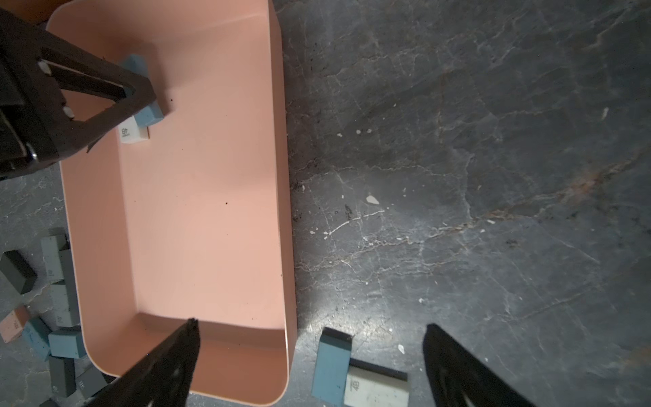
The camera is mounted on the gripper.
the blue eraser at (x=335, y=344) relative to gripper (inches; use signs: + is right and down and forward): [1, 3, 2]
the white eraser at (x=374, y=389) relative to gripper (inches; positive means right and down and forward): [2, 4, 1]
hand lateral shift for the salmon-pink storage box at (x=177, y=204) (inches; count right as positive): -5
the salmon-pink storage box at (x=177, y=204) observed depth (inches): 8
